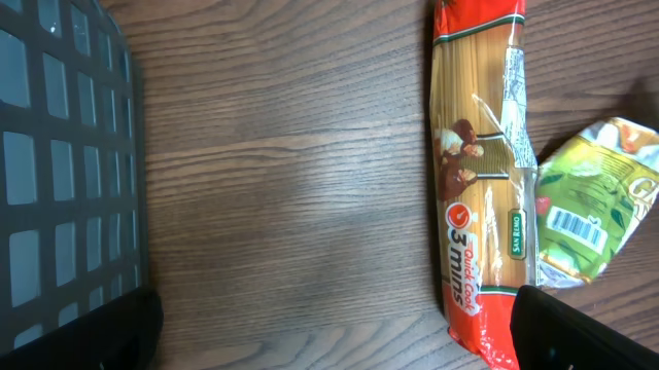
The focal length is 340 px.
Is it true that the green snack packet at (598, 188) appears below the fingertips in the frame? no
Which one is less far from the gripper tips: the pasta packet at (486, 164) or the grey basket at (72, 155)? grey basket
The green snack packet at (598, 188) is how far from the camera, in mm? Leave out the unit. 233
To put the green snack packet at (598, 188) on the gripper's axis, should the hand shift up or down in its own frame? down
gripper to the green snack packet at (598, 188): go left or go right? right
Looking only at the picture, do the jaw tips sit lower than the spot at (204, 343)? no
